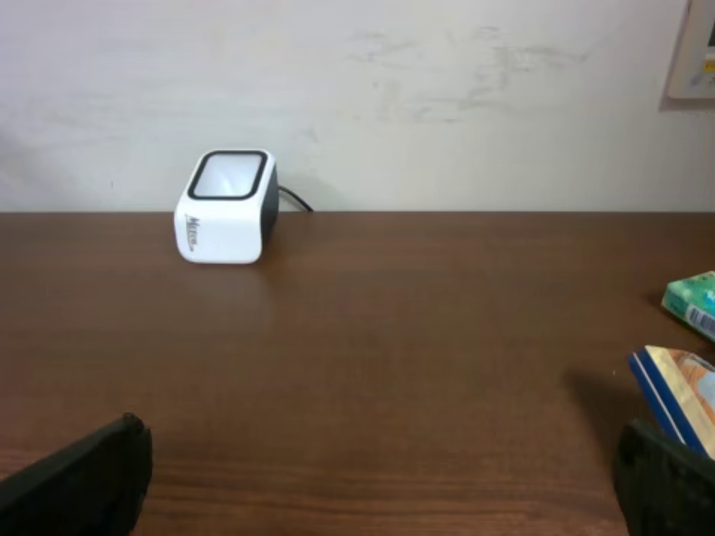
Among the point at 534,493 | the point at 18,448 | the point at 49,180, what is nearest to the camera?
the point at 534,493

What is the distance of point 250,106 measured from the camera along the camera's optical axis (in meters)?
0.583

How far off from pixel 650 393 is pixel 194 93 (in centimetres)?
55.3

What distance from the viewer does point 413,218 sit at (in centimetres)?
60.6

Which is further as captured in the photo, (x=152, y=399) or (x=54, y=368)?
(x=54, y=368)

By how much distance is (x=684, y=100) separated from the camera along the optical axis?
541 mm

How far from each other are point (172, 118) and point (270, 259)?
230 mm

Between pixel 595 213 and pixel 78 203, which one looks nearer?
pixel 595 213

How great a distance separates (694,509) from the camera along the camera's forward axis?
69 millimetres

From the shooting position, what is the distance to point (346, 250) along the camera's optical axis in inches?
21.18

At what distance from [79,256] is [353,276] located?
0.308m

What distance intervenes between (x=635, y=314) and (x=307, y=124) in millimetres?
412

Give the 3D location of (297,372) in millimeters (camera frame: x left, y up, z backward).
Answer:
(45, -79, -366)

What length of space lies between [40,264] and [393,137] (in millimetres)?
419

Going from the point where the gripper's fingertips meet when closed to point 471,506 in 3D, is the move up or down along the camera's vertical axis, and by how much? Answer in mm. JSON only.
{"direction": "down", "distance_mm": 98}

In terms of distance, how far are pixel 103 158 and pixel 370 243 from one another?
1.196ft

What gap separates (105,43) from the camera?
1.835 feet

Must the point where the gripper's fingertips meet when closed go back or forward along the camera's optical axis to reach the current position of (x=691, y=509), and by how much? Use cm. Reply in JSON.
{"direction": "back", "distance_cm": 2.5}

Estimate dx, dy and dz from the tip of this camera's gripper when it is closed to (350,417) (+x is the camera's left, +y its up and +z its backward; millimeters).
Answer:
(8, -66, -230)

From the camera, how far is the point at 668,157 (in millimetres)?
574

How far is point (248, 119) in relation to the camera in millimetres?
590

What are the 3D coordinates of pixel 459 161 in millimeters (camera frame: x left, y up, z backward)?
(-128, 133, -597)

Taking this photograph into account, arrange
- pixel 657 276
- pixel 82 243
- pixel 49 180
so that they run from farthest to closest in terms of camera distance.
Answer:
pixel 49 180
pixel 82 243
pixel 657 276

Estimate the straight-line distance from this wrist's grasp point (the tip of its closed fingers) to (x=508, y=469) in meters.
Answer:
0.224

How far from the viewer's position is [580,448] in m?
0.292

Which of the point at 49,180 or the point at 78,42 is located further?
the point at 49,180

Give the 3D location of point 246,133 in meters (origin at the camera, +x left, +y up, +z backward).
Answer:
(0.135, 0.165, -0.599)
